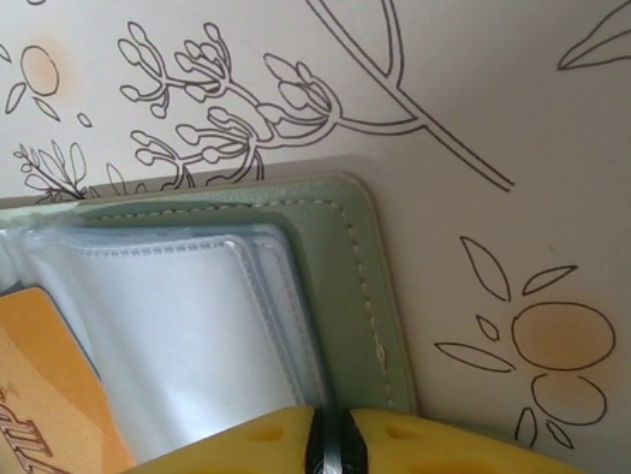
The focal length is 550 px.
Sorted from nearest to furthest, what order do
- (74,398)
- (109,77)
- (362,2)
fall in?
1. (362,2)
2. (109,77)
3. (74,398)

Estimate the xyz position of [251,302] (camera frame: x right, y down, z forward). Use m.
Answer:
(-0.010, 0.010, 0.089)

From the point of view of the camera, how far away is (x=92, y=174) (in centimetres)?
10.1

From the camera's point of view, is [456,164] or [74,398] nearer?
[456,164]

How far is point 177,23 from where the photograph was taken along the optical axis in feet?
0.259

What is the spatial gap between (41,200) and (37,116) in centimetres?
1.8

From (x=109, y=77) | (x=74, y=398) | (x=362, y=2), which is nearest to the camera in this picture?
(x=362, y=2)

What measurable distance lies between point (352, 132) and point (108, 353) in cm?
7.1

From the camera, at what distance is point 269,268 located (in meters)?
0.085

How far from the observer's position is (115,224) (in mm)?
100

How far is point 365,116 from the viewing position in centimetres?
7.2

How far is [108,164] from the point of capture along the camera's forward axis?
98mm

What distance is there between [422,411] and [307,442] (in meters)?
0.022

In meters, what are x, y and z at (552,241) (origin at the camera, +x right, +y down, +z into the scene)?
(0.029, 0.001, 0.067)

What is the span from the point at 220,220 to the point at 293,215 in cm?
1.3

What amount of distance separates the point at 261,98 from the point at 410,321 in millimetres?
39

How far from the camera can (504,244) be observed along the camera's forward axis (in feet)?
0.231

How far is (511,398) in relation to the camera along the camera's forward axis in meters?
0.080

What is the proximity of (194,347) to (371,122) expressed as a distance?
5.3cm

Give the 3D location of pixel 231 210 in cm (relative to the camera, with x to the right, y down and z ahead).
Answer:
(-1.3, -0.4, 8.7)

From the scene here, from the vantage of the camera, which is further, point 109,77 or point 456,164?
point 109,77

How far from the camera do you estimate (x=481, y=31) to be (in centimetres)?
6.1

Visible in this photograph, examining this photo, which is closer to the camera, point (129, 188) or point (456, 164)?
point (456, 164)
